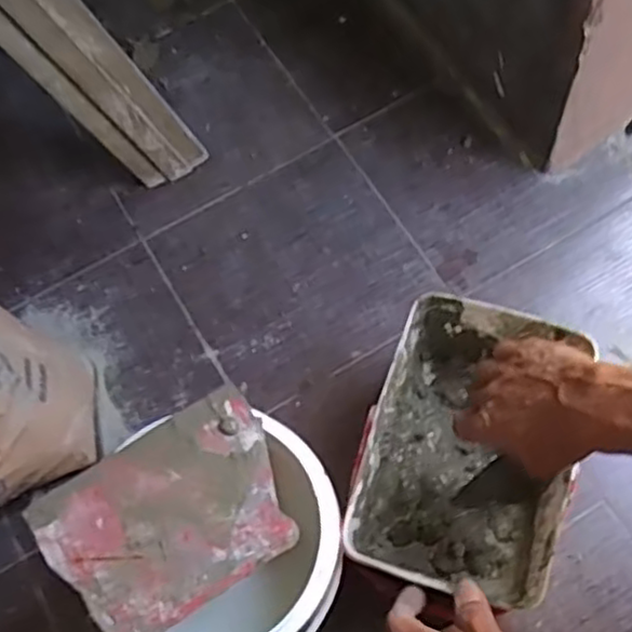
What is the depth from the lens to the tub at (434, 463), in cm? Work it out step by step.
Edges: (504, 308), (430, 604)
Actual span across the line of sight ≈ 27.3 cm
Span in the image = √((504 - 430)² + (604 - 308)²) = 305 px
Focal length ≈ 750 px
Distance from the camera = focal length · actual span / span in the image = 750 · 27.3 / 305 = 67.1 cm
